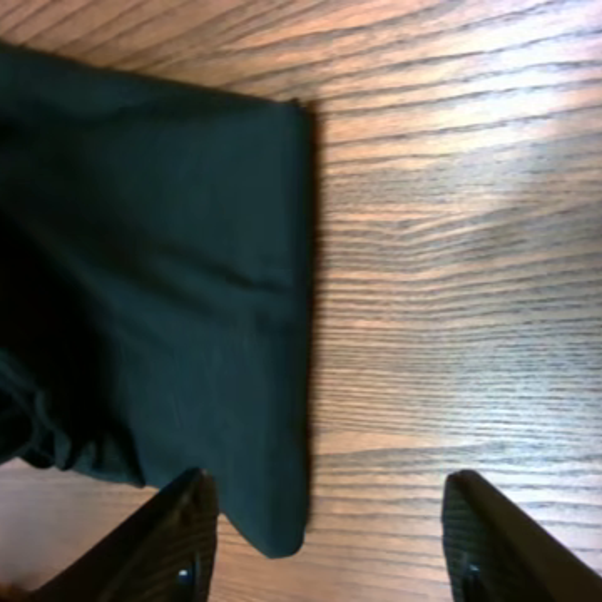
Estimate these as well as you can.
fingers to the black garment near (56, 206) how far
0.196 meters.
